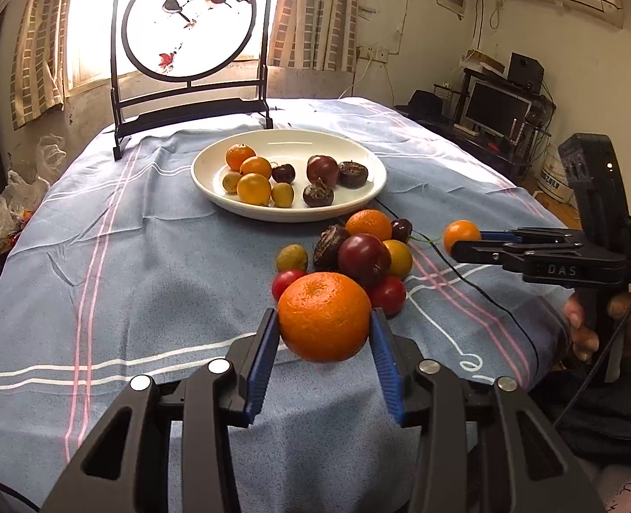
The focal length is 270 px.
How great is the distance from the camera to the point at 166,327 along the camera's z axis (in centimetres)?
17.8

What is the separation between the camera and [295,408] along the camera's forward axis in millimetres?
132

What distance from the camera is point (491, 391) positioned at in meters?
0.062

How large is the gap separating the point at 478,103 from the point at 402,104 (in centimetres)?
52.3

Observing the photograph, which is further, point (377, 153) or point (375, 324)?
point (377, 153)

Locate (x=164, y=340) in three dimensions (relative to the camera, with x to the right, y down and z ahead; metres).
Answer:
(-0.112, 0.063, 0.170)

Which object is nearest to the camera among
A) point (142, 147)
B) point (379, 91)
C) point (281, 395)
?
point (281, 395)

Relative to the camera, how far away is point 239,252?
246 mm

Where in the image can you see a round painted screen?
(189, 29)

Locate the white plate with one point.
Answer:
(370,160)

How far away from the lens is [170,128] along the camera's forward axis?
514mm

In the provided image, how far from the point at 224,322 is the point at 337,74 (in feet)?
4.652

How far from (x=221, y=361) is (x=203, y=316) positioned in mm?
122

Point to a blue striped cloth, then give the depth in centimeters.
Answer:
[152,242], 23.2 centimeters

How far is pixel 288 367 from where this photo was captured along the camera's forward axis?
6.62 inches

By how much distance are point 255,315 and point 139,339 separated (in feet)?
0.313

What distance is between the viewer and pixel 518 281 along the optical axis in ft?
0.765

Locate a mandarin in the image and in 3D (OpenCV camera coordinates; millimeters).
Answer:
(324, 317), at (4, 24, 104)

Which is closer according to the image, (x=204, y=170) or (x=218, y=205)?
(x=218, y=205)

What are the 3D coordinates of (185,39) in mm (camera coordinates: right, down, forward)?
(-280, -452, 375)

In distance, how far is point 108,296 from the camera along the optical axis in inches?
7.38
